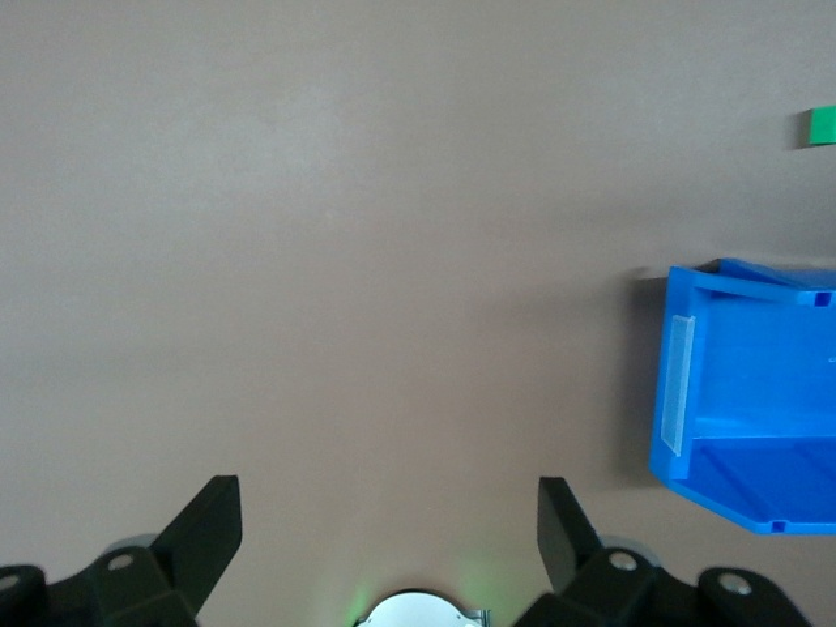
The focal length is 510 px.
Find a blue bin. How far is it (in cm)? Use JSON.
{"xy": [745, 423], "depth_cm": 59.9}
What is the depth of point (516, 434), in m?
0.62
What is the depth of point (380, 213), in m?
0.56
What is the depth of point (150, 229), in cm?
57.4
